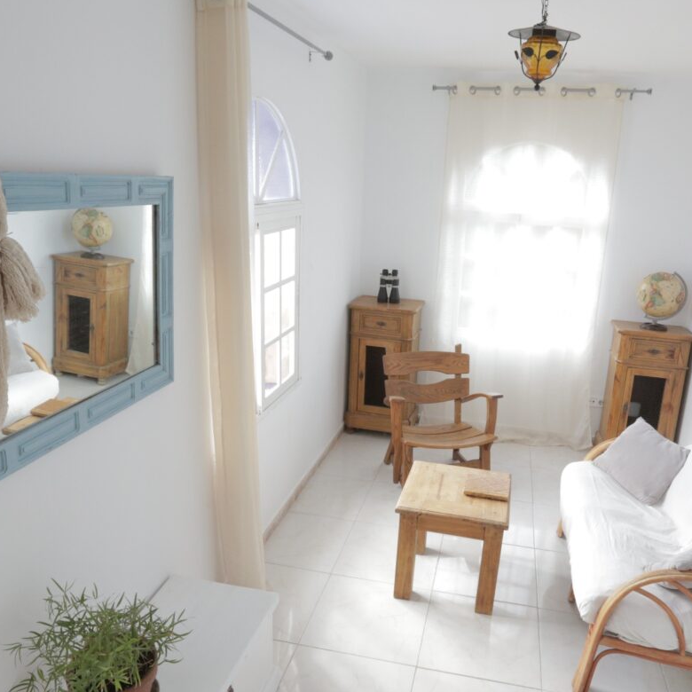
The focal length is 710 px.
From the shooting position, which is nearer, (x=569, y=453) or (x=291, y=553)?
(x=291, y=553)

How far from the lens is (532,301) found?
504 cm

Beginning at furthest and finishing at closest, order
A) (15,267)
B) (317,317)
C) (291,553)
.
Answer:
1. (317,317)
2. (291,553)
3. (15,267)

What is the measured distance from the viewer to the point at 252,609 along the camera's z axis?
2.40 metres

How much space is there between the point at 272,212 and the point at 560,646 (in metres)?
2.34

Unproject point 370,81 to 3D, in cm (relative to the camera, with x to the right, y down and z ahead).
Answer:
(17, -188, 506)

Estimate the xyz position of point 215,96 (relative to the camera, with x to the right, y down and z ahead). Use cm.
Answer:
(-45, -86, 247)

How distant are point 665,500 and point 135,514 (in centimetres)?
250

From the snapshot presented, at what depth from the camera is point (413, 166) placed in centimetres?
510

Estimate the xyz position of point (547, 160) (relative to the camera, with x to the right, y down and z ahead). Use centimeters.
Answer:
(138, -127, 486)

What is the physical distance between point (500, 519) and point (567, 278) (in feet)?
7.98

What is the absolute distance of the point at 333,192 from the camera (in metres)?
4.44

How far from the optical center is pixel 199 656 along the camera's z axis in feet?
7.09

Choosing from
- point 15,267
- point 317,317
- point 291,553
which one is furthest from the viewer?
point 317,317

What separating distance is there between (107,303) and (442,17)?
2.19 meters

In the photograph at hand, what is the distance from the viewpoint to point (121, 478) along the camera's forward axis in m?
2.23

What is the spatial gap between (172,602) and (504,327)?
3385 millimetres

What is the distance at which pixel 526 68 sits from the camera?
2586 mm

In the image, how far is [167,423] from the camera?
248cm

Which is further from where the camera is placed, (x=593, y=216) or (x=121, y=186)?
(x=593, y=216)

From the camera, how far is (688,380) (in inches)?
178

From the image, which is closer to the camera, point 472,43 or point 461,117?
point 472,43

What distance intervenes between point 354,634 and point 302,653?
0.25m
